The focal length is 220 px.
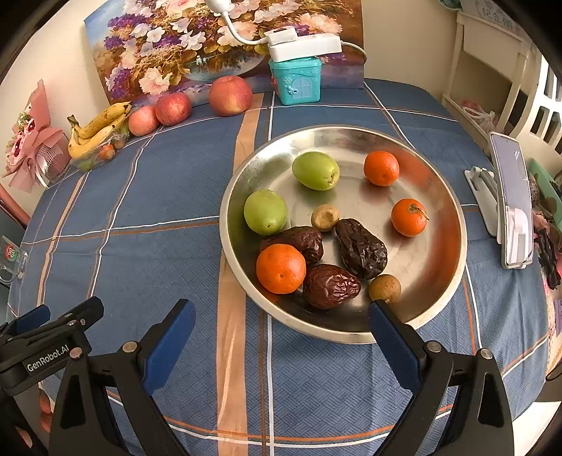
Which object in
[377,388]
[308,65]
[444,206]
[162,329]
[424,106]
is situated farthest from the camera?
[424,106]

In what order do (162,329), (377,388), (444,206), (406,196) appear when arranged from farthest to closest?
(406,196) > (444,206) > (377,388) > (162,329)

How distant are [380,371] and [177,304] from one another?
154 millimetres

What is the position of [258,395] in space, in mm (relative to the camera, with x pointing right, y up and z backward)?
(-17, -123, -138)

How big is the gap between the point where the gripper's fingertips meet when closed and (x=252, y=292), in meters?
0.028

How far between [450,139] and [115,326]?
556mm

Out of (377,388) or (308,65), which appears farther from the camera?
(308,65)

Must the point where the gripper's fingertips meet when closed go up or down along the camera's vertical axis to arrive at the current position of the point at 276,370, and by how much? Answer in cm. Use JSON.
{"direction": "down", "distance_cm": 6.5}

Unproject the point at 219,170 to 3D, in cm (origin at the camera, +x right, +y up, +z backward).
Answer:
(-7.7, 8.9, -25.4)

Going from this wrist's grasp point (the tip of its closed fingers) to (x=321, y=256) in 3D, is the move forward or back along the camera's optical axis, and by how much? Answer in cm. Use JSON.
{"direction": "forward", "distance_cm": 4.2}

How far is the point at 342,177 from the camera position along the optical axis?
0.229 m

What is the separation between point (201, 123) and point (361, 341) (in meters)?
0.391

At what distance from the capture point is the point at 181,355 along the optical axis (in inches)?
6.22

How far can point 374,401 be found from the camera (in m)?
0.123

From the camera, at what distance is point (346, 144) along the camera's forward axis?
0.768ft

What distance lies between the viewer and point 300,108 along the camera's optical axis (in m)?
0.308

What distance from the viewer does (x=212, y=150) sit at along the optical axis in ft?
0.897

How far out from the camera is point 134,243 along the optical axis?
22.3 centimetres

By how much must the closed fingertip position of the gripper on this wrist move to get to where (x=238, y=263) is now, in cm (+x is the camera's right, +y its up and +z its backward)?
(-3.3, 1.9, -3.1)

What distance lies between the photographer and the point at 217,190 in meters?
0.240

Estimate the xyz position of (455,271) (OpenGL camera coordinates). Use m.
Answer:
(0.143, -0.025, -0.132)

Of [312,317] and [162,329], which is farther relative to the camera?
[312,317]

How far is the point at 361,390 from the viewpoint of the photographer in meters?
0.129

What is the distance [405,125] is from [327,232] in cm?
25.5

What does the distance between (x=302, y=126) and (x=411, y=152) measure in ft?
0.505

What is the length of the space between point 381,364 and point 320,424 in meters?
0.068

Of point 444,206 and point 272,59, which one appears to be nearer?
point 444,206
